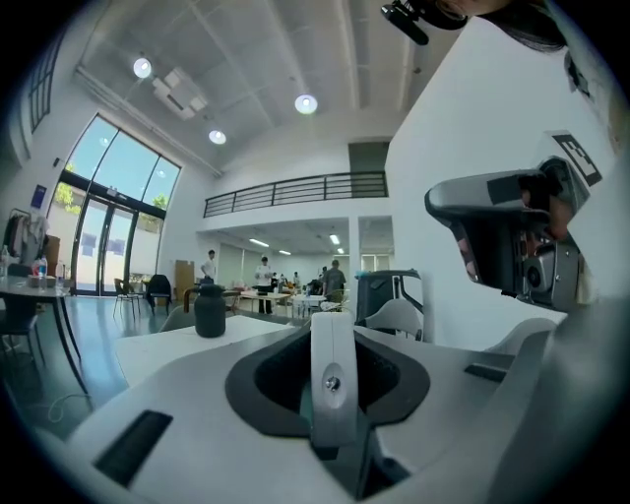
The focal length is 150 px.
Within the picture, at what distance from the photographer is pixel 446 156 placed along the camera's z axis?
1070 mm

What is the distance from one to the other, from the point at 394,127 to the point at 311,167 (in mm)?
3023

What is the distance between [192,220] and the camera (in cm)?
419.7

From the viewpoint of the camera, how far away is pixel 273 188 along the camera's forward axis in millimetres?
4105

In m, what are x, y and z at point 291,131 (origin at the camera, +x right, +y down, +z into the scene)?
(-1.009, -4.191, 4.283)

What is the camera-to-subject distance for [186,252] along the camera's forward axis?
13.169 feet

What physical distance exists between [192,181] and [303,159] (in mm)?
3992

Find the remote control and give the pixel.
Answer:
(334, 394)

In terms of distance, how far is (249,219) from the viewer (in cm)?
403.5

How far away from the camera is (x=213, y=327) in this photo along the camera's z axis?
0.506 m

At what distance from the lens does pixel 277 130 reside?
4.409 metres

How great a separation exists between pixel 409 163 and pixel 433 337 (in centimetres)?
250.0

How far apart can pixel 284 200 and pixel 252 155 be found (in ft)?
8.315

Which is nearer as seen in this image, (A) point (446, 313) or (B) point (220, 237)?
(A) point (446, 313)

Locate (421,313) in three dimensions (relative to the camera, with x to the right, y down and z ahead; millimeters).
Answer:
(1139, 692, 1439)

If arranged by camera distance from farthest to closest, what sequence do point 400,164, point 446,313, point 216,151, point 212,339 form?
point 216,151
point 400,164
point 446,313
point 212,339

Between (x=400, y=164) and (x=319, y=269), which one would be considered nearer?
(x=400, y=164)

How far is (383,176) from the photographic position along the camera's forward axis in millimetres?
3548
